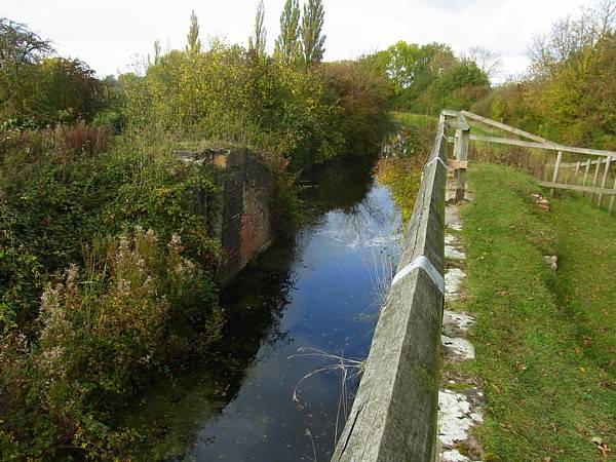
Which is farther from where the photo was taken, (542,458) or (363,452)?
(542,458)

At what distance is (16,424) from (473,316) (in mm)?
4249

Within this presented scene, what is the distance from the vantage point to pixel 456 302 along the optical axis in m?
4.34

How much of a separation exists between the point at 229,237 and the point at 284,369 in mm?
3432

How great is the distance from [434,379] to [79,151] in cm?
851

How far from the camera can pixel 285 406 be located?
6.11 m

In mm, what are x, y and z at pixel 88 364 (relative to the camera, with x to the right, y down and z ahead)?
(-2491, 1523, 5227)

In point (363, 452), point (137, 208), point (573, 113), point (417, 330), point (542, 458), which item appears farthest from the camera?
point (573, 113)

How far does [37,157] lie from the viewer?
23.9 feet

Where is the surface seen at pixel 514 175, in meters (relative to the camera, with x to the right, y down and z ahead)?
(5.46, -1.48, 12.14)

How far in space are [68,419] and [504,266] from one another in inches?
196

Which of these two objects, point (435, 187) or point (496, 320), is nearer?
point (435, 187)

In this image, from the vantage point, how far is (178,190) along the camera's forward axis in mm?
7824

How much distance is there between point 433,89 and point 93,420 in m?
49.6

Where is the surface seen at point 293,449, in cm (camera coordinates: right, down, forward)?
(-17, 255, 537)

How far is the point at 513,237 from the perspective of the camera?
6602 millimetres

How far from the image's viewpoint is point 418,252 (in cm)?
175

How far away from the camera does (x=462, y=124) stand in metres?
7.68

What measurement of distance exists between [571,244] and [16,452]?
27.3 feet

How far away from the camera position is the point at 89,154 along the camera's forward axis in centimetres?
838

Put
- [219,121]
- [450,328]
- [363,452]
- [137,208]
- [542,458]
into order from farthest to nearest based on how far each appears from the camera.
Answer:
[219,121], [137,208], [450,328], [542,458], [363,452]

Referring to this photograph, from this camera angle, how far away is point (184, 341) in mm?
6777

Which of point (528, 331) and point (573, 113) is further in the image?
point (573, 113)
